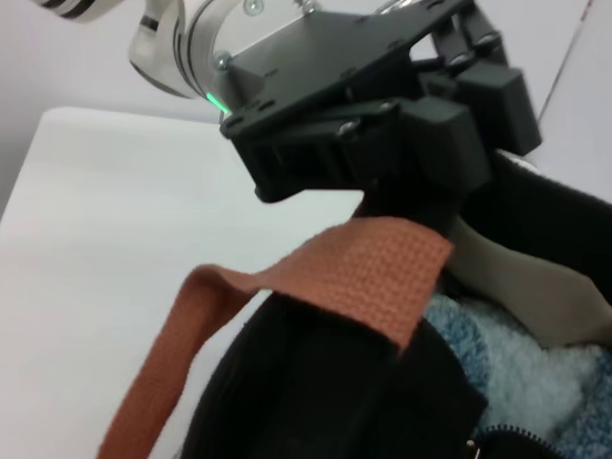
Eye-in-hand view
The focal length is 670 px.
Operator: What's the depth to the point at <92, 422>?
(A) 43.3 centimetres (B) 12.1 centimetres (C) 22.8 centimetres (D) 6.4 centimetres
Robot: A
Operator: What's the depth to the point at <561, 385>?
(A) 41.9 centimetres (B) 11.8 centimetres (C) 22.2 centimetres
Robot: C
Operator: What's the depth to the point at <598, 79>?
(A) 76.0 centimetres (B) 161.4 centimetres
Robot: A
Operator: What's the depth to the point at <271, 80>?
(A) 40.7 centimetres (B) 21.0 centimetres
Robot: B
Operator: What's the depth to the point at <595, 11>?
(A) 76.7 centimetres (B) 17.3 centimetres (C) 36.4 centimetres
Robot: A
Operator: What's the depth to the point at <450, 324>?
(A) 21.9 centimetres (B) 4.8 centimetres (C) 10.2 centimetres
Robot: A
